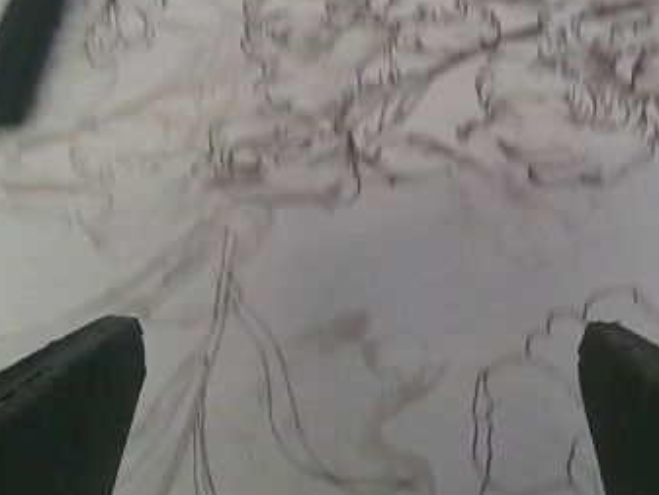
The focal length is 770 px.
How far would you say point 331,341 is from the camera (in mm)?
220

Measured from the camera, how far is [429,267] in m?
0.231

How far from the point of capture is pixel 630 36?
27.3cm

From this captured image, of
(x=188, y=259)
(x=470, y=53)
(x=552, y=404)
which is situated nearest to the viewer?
(x=552, y=404)

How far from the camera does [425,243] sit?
0.769 ft

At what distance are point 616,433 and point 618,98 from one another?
164 mm

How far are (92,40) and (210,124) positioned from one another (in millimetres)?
56

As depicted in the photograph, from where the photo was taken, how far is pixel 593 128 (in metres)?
0.255

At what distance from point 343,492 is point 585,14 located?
0.191 metres

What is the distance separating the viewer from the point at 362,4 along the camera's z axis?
0.279m

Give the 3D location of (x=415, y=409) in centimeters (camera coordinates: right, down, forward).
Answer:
(2.4, 4.5, 21.0)

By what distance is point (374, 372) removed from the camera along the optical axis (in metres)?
0.216

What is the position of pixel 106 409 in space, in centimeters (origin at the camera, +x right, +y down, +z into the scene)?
(-3.7, 2.7, 13.1)

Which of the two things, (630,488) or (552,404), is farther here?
(552,404)

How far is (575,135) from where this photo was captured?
0.831 feet

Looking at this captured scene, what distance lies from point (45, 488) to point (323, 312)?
0.402ft

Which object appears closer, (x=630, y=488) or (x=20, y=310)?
(x=630, y=488)

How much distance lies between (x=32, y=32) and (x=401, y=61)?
0.125 meters

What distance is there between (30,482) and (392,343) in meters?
0.130

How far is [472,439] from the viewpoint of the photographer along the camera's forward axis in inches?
8.14

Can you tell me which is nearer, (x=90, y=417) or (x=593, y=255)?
(x=90, y=417)

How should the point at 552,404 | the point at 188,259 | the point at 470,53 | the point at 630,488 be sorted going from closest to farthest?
the point at 630,488 < the point at 552,404 < the point at 188,259 < the point at 470,53

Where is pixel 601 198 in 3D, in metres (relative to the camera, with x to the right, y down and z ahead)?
(0.087, -0.016, 0.242)
